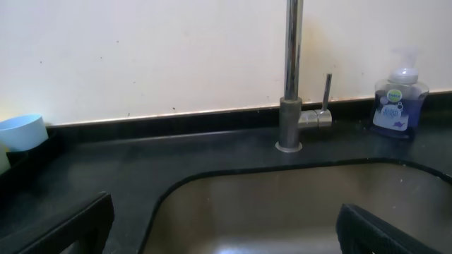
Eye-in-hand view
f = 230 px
Measured against the claw, the faucet lies right.
Lining my fingers up with the soap bottle takes a sideways move of 12 inches to the right.
To be level with the soap bottle, the gripper must still advance 13 inches.
Along where the gripper points, the separation between its tips and the faucet is 11 inches.
